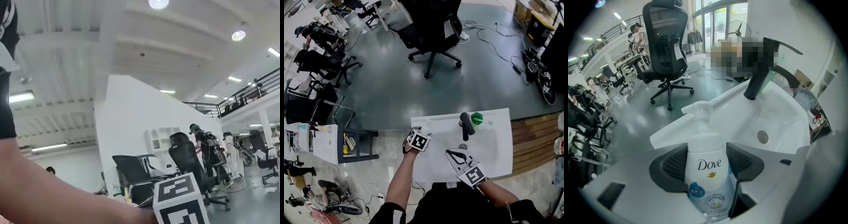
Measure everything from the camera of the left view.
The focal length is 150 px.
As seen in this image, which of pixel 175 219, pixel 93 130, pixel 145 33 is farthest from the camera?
pixel 145 33

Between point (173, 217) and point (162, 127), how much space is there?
433.8 centimetres

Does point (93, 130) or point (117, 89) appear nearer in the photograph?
point (117, 89)

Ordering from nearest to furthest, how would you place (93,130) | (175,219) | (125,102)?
(175,219), (125,102), (93,130)

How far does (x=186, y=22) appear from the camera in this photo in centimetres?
561.2

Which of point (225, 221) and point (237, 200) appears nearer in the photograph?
point (225, 221)

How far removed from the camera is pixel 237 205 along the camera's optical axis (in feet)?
5.063

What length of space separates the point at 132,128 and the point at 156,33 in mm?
3966

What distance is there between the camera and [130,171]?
1.713m

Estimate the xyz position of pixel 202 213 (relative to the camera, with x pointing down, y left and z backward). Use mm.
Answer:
(130, -74, -155)

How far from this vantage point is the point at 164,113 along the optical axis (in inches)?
183.35

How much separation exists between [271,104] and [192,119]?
10.375ft

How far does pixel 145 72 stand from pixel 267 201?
6903 millimetres

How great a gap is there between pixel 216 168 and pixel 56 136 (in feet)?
16.018

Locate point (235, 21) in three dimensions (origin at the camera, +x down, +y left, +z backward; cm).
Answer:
(-387.1, -334.2, -522.0)

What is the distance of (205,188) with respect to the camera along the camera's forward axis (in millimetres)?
1693

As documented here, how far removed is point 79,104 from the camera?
382.5 cm

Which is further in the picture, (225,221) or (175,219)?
(225,221)

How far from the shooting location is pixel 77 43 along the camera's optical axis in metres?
2.150

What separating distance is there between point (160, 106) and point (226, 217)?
3751 millimetres

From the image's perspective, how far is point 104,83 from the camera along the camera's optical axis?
2966 mm

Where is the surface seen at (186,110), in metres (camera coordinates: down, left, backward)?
(-0.106, -1.487, -4.987)

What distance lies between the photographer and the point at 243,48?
5.802 m
